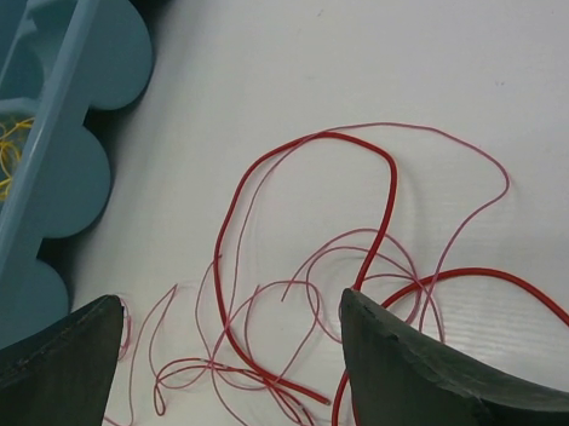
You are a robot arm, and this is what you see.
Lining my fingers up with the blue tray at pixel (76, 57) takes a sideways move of 12 cm left.
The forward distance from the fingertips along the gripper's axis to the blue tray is 26 cm.
